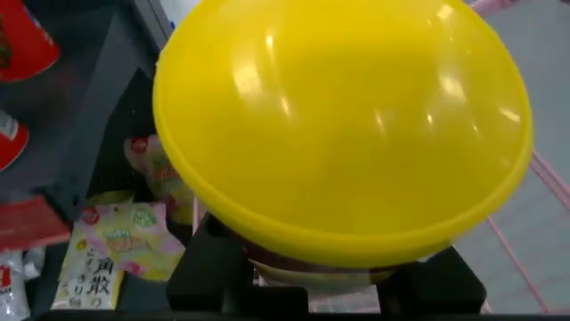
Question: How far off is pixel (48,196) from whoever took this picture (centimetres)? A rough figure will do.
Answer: Approximately 21cm

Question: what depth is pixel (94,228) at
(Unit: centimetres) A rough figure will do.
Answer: Approximately 49cm

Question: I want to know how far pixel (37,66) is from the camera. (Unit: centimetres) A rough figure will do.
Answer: Approximately 30cm

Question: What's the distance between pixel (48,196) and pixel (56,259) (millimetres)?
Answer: Approximately 558mm

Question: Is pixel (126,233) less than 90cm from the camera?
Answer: Yep

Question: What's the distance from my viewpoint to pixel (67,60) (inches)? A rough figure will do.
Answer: Approximately 12in

